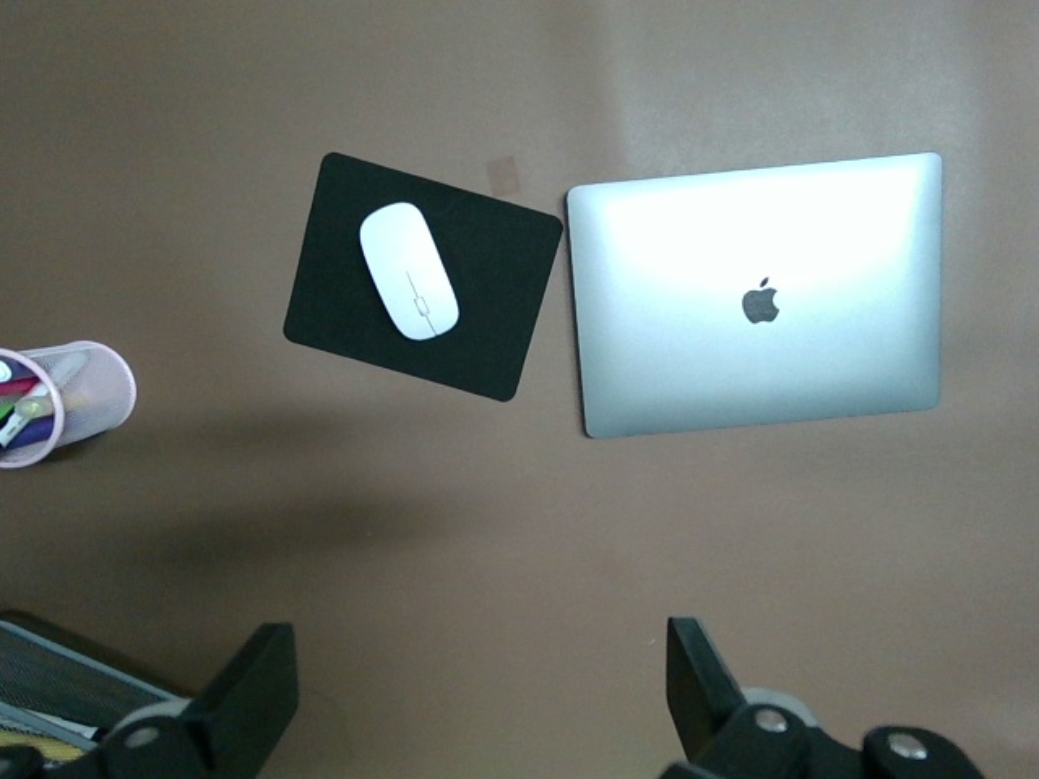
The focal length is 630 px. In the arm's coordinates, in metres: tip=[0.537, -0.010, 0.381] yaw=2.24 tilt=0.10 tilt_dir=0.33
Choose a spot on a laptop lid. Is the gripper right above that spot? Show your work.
Laptop lid: at (770, 296)
Spot straight below the gripper: (527, 386)
Error right in the picture ≈ 0.203 m
Error up in the picture ≈ 0.074 m
Picture right, in the arm's axes = (cos(yaw), sin(yaw)) = (cos(2.24), sin(2.24)) = (-0.620, 0.784)
Picture up, in the arm's axes = (-sin(yaw), cos(yaw)) = (-0.784, -0.620)
Move = error right × picture right + error up × picture up = 0.203 × (-0.620, 0.784) + 0.074 × (-0.784, -0.620) = (-0.184, 0.113) m
Target = tip + move = (0.537, -0.010) + (-0.184, 0.113) = (0.353, 0.103) m
Length of the move = √((-0.184)² + 0.113²) = 0.216 m
Lined up (within 0.02 m)? 0.216 ≥ 0.02, so no
